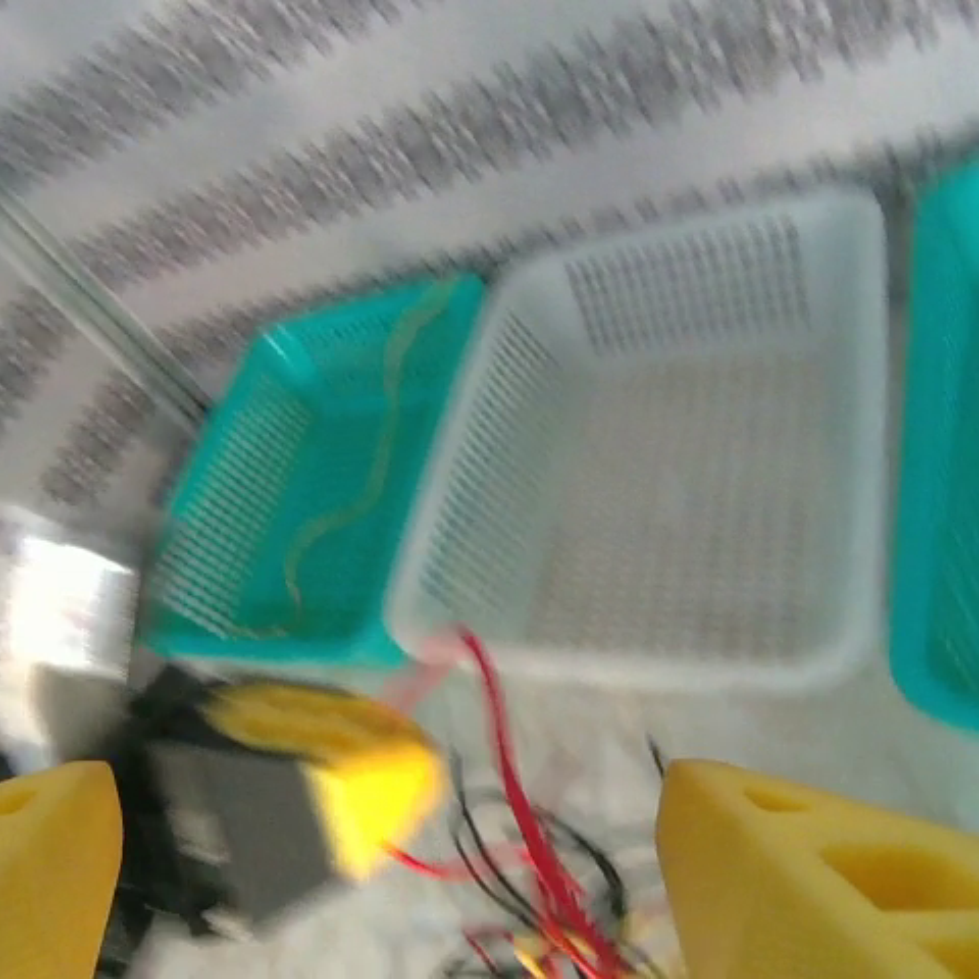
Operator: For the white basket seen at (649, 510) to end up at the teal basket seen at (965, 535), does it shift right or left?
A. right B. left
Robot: A
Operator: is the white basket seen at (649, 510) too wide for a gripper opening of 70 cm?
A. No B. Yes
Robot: A
